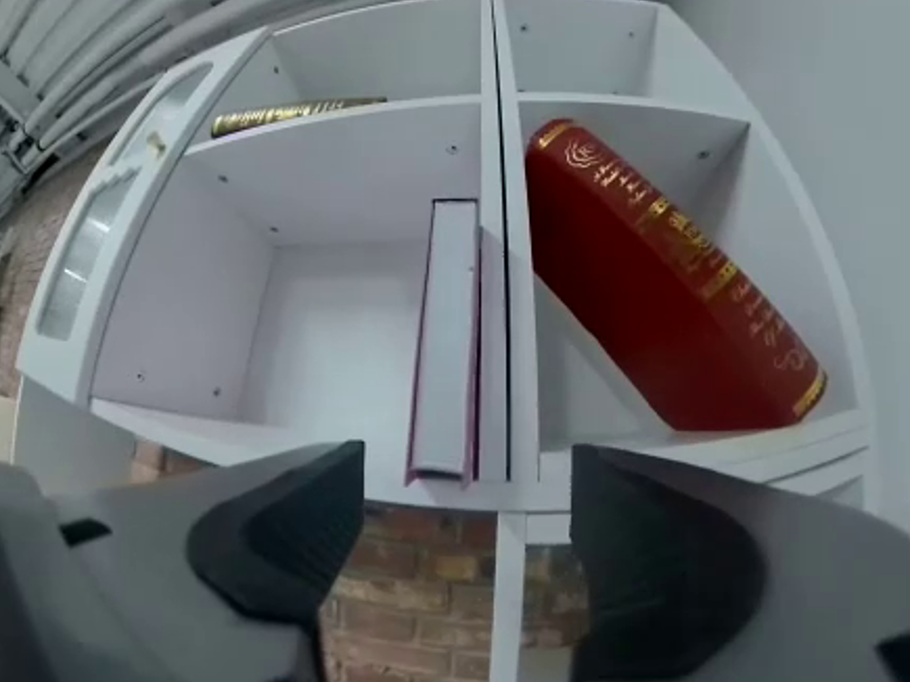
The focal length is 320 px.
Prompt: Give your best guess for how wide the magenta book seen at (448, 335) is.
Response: 1.2 inches

